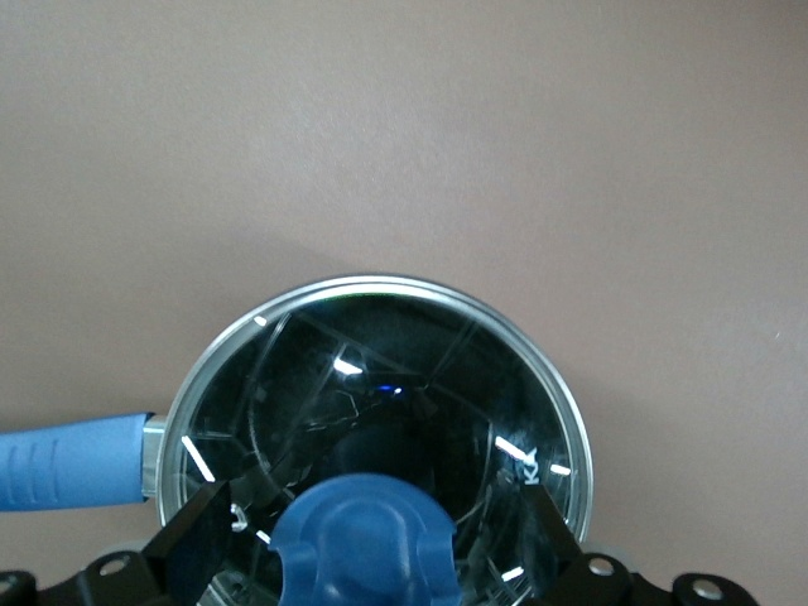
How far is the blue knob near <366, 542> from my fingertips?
2.4 cm
